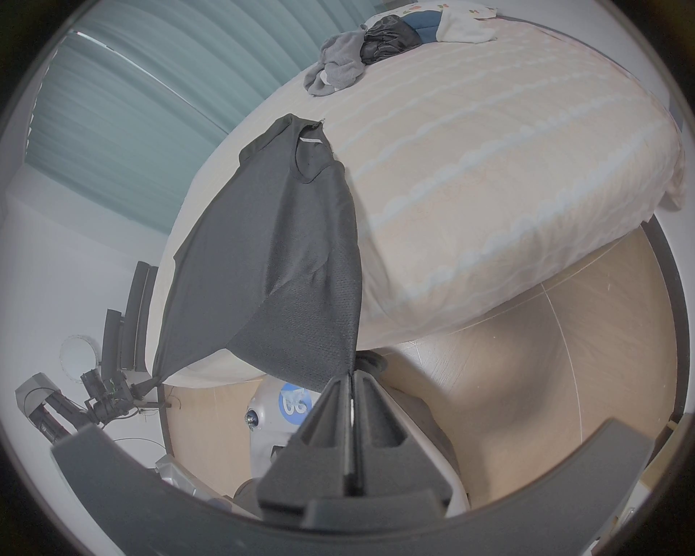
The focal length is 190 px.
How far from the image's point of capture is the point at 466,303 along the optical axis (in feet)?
0.62

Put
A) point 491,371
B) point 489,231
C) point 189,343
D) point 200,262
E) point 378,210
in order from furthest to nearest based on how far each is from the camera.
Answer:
point 491,371, point 200,262, point 189,343, point 378,210, point 489,231

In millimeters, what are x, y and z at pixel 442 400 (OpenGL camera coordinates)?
(257, -330, -420)

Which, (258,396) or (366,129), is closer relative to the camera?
(366,129)

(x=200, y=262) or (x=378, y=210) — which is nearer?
(x=378, y=210)

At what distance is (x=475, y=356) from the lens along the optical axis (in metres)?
0.41

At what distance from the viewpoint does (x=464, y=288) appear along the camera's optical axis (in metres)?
0.16

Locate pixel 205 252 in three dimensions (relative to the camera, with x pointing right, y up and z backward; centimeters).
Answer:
(-29.3, 5.2, -32.8)

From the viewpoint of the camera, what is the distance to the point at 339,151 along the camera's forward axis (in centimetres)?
23.3

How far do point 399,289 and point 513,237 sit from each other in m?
0.11

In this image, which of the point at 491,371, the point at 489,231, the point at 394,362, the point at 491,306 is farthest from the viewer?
the point at 394,362

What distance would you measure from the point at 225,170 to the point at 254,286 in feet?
1.97

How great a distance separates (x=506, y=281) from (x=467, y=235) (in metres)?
0.09

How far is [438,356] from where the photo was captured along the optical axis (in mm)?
461

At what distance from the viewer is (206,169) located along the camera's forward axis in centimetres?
86.9

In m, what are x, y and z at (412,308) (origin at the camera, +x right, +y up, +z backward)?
(0.062, -0.029, -0.171)

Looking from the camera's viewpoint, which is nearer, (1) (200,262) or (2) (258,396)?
(1) (200,262)

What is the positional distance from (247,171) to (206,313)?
307 millimetres

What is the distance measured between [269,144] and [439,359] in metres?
0.68

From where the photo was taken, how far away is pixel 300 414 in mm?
319

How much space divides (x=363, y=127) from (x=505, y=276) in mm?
264

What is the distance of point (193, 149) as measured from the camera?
3.868 ft

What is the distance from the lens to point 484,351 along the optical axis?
1.329ft
